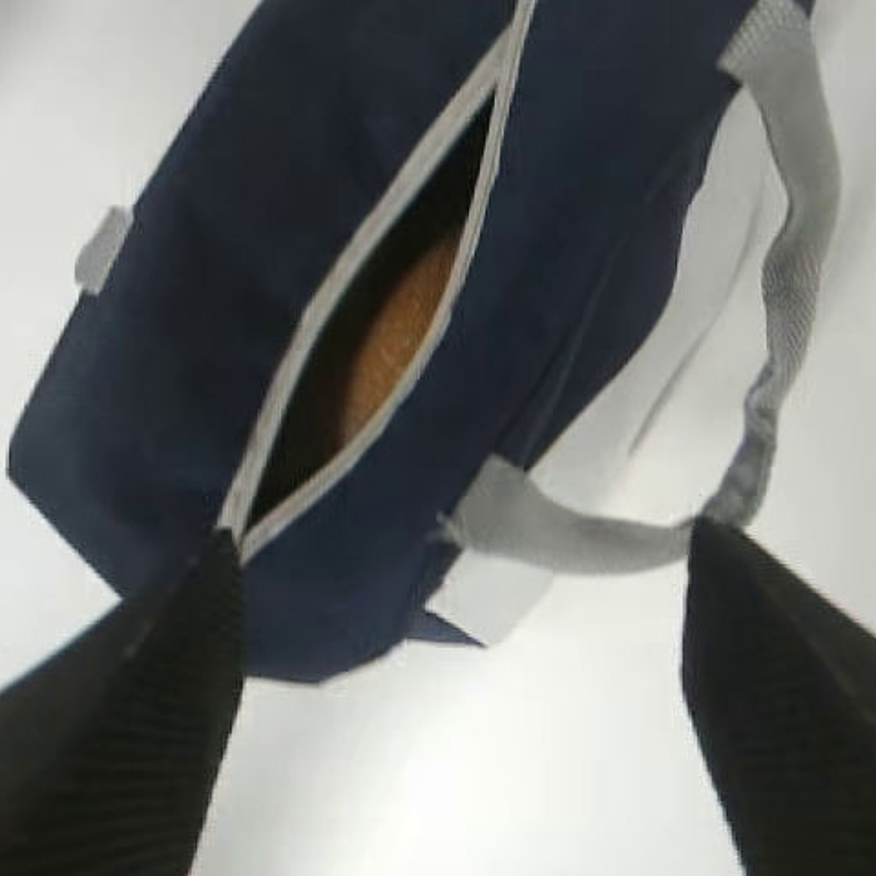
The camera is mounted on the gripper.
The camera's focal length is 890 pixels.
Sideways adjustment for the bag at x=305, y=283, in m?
0.033 metres left

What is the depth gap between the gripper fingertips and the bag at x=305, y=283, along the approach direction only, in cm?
9.3 centimetres

